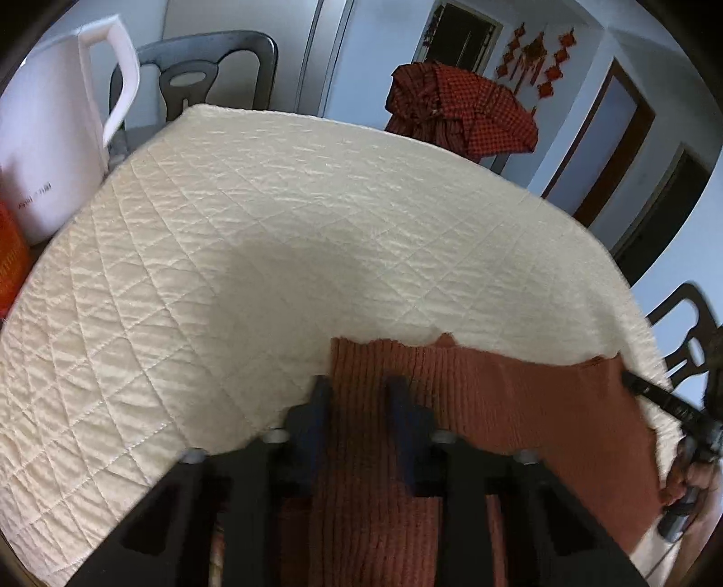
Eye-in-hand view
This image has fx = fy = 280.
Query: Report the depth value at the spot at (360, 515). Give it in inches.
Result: 3.4 in
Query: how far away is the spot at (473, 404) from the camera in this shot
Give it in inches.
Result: 5.1 in
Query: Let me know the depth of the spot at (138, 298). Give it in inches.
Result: 5.1 in
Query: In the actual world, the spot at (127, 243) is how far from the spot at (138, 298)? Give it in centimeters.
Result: 6.1 cm
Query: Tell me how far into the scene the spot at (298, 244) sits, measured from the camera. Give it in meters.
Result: 0.186 m
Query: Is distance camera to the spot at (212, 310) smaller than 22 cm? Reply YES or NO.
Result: YES
